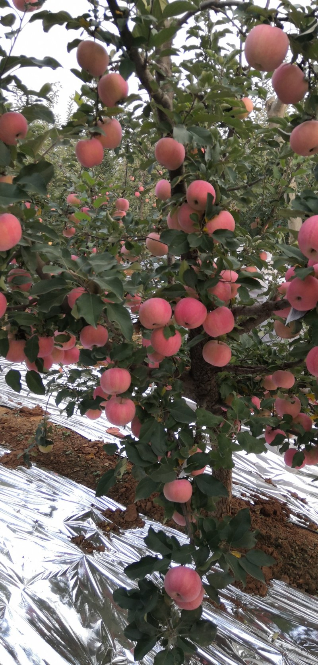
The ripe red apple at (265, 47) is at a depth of 89 centimeters.
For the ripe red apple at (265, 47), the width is 8 centimeters.
